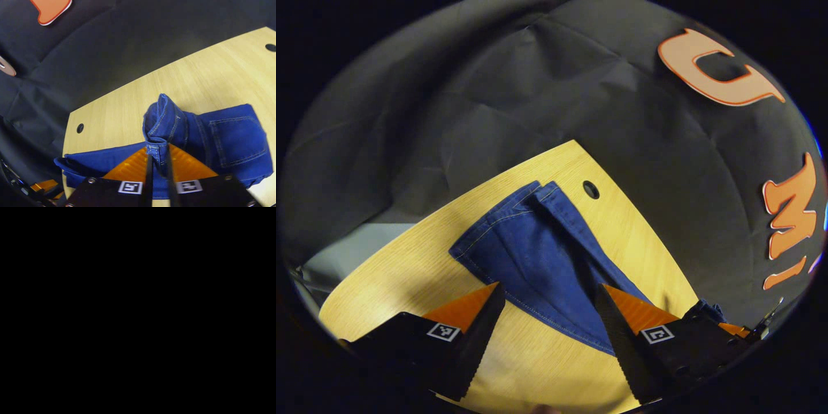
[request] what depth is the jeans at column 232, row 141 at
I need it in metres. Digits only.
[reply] 0.197
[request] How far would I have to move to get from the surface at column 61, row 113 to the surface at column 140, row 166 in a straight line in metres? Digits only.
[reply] 0.674
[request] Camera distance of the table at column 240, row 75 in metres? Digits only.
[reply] 0.289
